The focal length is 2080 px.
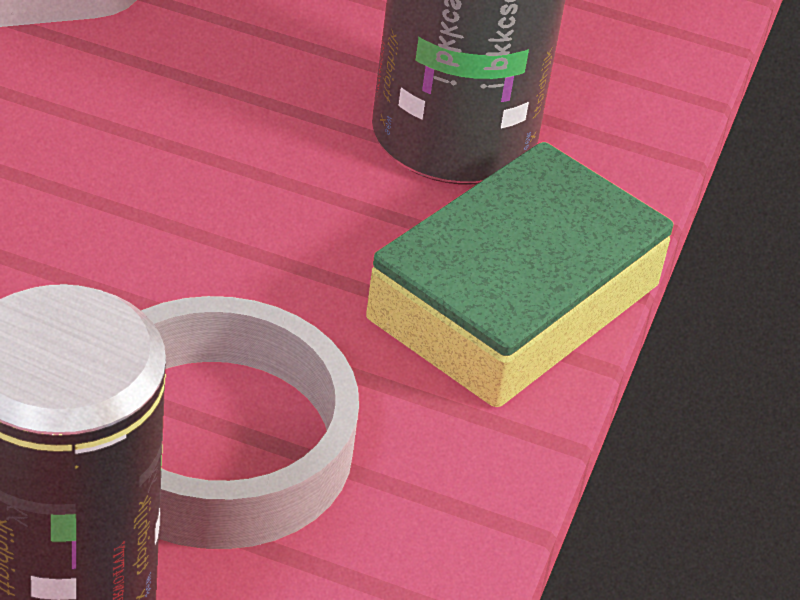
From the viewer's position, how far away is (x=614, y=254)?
734mm

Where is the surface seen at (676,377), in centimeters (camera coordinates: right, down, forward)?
(26.4, 7.4, 199.0)

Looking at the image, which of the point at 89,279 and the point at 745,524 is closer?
the point at 89,279

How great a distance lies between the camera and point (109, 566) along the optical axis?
0.556 meters

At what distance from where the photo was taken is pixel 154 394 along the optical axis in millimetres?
528

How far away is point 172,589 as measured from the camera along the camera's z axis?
2.119 feet

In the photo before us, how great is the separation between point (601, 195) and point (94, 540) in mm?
280

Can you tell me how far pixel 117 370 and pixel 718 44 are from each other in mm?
437

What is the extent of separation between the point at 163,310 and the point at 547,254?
0.136 m

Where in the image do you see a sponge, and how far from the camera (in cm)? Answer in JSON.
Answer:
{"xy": [517, 272], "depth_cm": 72.2}

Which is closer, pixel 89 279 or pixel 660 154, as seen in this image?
pixel 89 279

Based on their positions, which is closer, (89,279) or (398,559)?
(398,559)

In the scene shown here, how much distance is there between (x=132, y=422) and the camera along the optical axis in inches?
20.64

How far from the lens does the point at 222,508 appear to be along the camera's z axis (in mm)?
646

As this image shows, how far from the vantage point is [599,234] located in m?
0.741

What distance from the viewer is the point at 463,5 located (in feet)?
2.433

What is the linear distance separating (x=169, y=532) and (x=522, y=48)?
0.227 meters

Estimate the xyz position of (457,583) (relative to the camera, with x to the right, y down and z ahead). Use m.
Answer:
(0.018, 0.090, 0.659)
